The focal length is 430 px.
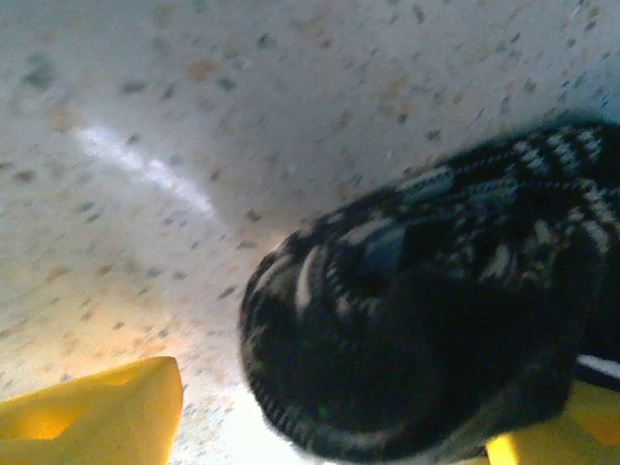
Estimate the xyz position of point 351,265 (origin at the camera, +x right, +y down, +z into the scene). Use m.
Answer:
(0.007, 0.006, 0.077)

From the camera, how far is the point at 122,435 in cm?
7.1

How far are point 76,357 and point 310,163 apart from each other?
0.217 ft

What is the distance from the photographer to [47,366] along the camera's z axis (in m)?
0.092

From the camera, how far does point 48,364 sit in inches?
3.62

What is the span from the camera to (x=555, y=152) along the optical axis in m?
0.087

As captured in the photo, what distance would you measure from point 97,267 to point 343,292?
0.146 feet

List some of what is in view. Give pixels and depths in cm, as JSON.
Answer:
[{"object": "speckled table", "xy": [189, 95], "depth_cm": 6.1}]

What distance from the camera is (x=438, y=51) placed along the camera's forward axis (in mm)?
68

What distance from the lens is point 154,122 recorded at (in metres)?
0.062

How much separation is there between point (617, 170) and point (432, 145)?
4.2 centimetres

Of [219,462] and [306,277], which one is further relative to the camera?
[219,462]

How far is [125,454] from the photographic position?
0.072 metres

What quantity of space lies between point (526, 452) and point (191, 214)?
7.0 cm

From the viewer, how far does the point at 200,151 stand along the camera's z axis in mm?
68

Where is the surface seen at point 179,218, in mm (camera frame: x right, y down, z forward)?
(-23, -3, 76)

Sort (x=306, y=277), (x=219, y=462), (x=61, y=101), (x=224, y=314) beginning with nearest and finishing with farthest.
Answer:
(x=61, y=101)
(x=306, y=277)
(x=224, y=314)
(x=219, y=462)

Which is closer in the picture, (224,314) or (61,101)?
(61,101)
